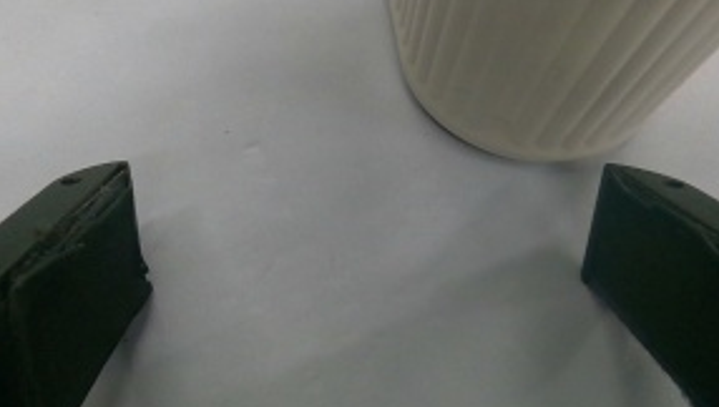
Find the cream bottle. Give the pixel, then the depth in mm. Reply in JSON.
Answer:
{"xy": [574, 13], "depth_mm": 80}

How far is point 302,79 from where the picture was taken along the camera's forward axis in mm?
122

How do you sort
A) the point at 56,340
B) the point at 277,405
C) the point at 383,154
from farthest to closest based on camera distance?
the point at 383,154 > the point at 277,405 > the point at 56,340

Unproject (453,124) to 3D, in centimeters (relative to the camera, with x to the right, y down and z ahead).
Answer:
(1.9, -1.6, 11.4)

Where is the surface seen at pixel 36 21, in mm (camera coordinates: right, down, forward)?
(-76, -43, 124)

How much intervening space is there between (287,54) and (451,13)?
0.147 feet

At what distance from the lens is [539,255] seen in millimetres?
109

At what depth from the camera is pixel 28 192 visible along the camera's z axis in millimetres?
108

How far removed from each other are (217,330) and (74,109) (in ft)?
0.194

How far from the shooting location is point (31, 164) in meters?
0.110

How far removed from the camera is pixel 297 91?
0.395 feet

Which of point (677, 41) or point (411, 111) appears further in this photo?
point (411, 111)

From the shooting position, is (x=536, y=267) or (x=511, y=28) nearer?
(x=511, y=28)

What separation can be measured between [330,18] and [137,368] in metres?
0.087

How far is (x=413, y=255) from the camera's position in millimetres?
108

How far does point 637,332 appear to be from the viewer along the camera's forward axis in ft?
0.278

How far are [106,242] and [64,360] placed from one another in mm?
18

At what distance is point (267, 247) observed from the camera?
0.107 meters
